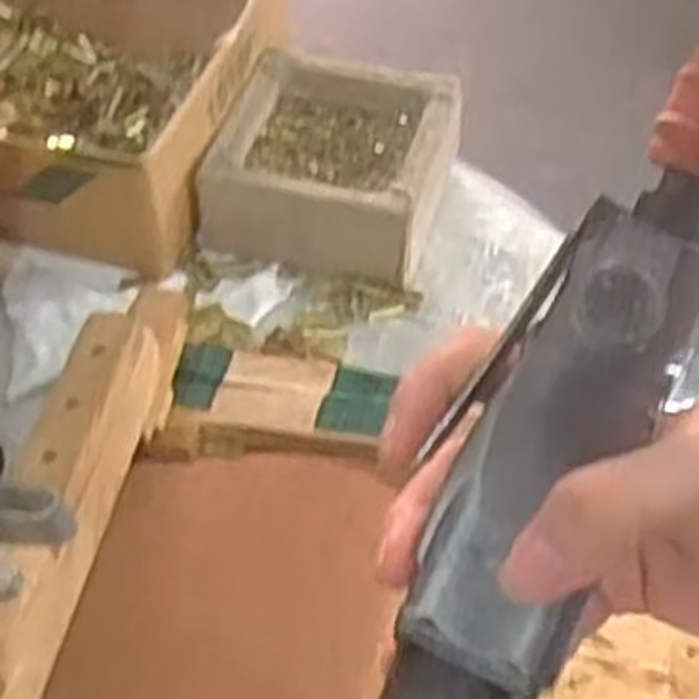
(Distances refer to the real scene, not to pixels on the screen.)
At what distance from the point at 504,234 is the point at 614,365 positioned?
0.653 metres

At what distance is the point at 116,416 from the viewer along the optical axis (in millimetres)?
680

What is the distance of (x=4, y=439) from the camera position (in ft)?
2.774

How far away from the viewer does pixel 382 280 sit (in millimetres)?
933

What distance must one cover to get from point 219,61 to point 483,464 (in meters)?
0.664

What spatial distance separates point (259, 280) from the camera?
92.3cm

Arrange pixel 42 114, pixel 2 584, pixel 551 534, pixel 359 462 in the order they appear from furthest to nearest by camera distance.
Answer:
1. pixel 42 114
2. pixel 359 462
3. pixel 2 584
4. pixel 551 534

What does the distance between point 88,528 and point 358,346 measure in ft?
1.024

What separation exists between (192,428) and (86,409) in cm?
11.0

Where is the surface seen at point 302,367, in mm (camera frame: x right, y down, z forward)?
(-30, 12, 796)

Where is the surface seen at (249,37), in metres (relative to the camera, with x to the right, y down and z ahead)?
(-0.078, -0.244, 0.975)

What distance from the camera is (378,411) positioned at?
76.5cm

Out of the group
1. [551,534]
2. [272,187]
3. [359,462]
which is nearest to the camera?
[551,534]

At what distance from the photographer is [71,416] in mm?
667

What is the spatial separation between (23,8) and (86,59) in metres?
0.074

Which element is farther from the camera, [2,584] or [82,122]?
[82,122]

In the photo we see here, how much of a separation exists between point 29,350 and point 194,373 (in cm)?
14.6

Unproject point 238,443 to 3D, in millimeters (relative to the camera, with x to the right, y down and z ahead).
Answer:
(-69, 58, 757)

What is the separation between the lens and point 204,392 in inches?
30.98

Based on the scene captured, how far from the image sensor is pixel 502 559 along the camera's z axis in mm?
328

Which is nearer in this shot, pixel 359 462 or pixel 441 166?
pixel 359 462

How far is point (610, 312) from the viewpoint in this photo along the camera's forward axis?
0.321m

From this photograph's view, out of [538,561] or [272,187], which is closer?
[538,561]
